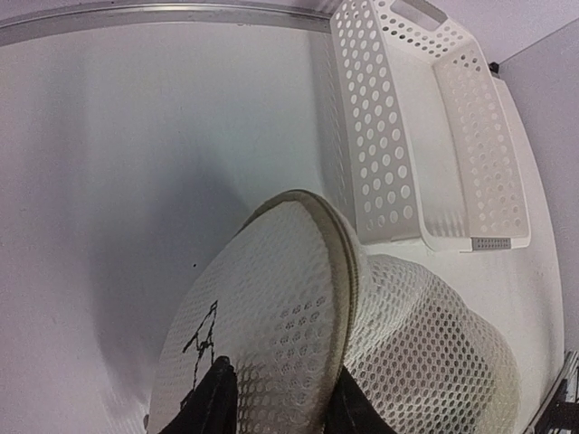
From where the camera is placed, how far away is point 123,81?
0.691 feet

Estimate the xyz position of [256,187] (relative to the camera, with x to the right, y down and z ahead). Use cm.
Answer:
(-2.0, -1.9, 23.8)

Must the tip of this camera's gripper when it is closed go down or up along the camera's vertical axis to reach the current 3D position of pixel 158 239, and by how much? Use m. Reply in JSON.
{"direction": "up", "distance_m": 0.034}

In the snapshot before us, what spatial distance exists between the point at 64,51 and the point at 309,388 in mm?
291

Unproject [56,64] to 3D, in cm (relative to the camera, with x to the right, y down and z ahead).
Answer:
(-18.7, -12.3, 18.9)

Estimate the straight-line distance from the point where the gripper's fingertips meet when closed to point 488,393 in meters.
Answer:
0.11

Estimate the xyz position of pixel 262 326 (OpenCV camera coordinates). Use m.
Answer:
(-0.006, 0.036, 0.093)

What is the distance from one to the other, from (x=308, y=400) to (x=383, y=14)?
1.275 ft

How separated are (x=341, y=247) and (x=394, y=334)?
0.196 ft

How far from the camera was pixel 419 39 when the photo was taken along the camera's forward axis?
1.119 feet

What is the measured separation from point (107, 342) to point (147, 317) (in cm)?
3.4

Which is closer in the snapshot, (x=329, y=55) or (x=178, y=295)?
(x=178, y=295)

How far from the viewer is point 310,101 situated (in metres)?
0.28

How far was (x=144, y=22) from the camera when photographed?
0.23 meters

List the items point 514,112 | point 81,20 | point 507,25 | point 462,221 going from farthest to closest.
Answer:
point 514,112 → point 507,25 → point 462,221 → point 81,20

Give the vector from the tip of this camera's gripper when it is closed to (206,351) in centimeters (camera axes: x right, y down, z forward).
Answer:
(-2.9, 0.3, 1.9)

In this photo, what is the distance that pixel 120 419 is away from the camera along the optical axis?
6.30 inches

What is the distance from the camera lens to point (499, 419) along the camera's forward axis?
0.10 metres

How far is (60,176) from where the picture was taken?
0.587ft

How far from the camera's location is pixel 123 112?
0.21 meters

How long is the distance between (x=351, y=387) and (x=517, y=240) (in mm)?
283

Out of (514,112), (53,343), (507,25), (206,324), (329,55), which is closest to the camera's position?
(206,324)

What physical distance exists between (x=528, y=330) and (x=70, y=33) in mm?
736

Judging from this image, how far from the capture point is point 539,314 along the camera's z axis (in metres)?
0.41

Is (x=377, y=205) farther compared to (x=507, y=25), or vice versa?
(x=507, y=25)

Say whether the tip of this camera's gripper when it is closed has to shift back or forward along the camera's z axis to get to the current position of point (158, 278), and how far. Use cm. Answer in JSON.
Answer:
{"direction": "forward", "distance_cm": 10.2}

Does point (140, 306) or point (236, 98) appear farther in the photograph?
point (236, 98)
